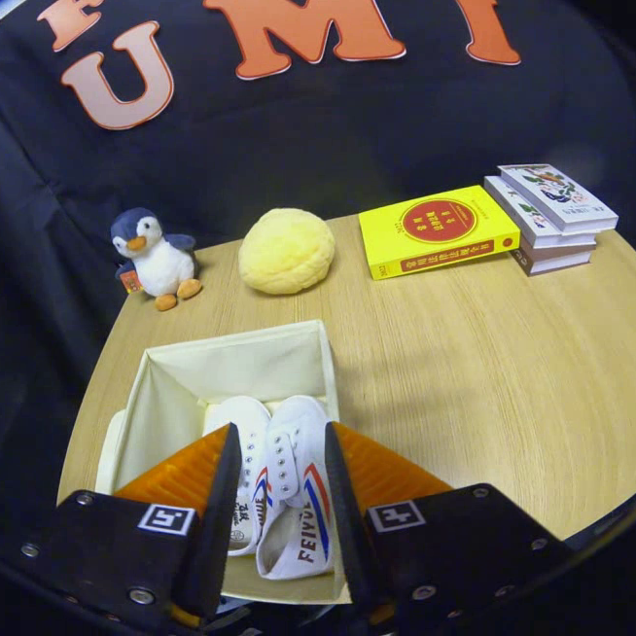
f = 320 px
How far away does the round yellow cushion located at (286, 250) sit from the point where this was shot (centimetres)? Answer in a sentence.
The distance between the lens and the round yellow cushion located at (286, 250) is 48.4 cm.
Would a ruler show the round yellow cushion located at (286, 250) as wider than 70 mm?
yep
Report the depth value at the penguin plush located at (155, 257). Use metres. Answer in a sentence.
In this image, the depth of the penguin plush located at (155, 257) is roughly 0.568 m.
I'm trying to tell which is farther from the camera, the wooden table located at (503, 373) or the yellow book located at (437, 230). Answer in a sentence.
Between the wooden table located at (503, 373) and the yellow book located at (437, 230), the one lying at greater depth is the yellow book.
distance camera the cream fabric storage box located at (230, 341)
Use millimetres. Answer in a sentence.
The cream fabric storage box located at (230, 341) lies at roughly 294 mm from the camera.
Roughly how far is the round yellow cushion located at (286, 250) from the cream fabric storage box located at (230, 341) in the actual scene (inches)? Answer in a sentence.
Measured in 3D, the distance from the round yellow cushion located at (286, 250) to the cream fabric storage box located at (230, 341) is 9.3 in.
